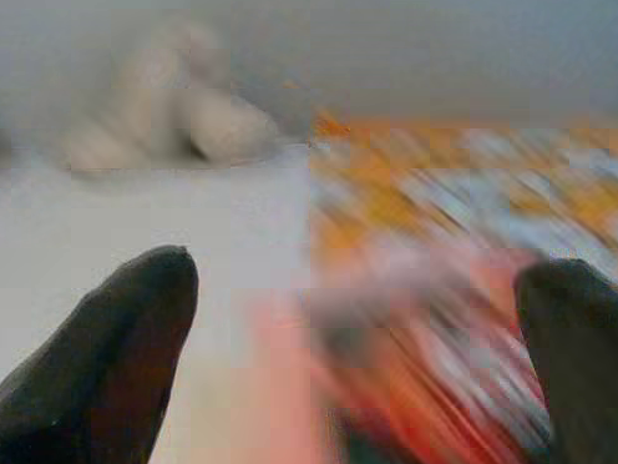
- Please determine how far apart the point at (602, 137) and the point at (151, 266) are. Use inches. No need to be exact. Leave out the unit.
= 40
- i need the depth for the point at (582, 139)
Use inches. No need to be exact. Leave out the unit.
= 36
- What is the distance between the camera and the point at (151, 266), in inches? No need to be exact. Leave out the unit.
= 4
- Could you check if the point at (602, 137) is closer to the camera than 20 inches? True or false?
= False
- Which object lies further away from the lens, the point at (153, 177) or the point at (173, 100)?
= point at (173, 100)
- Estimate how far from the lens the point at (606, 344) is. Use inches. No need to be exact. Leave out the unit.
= 3
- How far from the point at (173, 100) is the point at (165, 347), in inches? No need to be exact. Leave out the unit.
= 40
